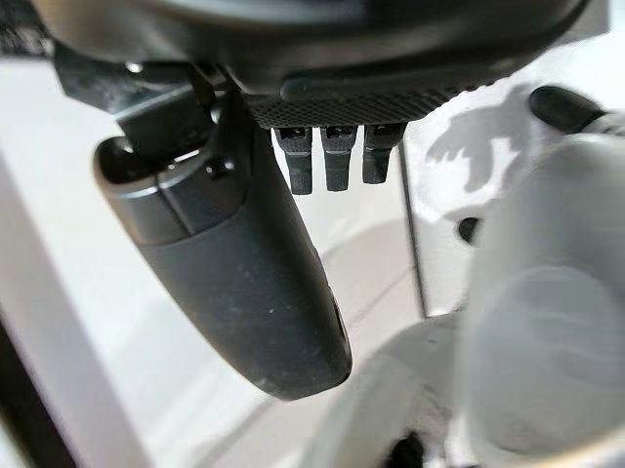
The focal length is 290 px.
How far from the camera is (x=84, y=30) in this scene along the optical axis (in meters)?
0.041

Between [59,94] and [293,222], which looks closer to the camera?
[293,222]

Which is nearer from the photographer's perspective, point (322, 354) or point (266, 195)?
point (266, 195)

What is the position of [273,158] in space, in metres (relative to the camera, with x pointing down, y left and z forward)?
(-0.019, 0.009, 0.066)

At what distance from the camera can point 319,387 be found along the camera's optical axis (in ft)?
0.319

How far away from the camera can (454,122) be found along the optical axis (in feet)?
2.159

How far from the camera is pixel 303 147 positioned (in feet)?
0.466

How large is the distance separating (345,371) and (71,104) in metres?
0.317

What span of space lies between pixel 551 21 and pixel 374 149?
10.4 centimetres

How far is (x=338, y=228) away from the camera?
0.542 meters

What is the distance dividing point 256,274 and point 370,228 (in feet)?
1.885

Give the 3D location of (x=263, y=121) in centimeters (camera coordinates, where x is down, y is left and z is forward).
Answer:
(-3.3, 1.3, 8.0)

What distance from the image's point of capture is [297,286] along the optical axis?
73 millimetres

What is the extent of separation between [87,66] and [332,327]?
8.0cm

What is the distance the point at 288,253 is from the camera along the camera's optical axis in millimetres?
68

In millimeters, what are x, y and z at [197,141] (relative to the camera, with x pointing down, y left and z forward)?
(-18, 20, 53)

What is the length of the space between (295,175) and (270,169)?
0.338ft

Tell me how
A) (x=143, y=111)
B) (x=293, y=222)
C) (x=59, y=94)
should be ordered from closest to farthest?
(x=143, y=111) < (x=293, y=222) < (x=59, y=94)

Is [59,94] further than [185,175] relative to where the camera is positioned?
Yes

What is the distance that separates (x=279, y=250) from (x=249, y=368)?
40mm

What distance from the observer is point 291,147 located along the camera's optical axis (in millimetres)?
139

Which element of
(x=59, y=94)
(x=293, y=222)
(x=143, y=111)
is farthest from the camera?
(x=59, y=94)

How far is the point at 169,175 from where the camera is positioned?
5.1 cm
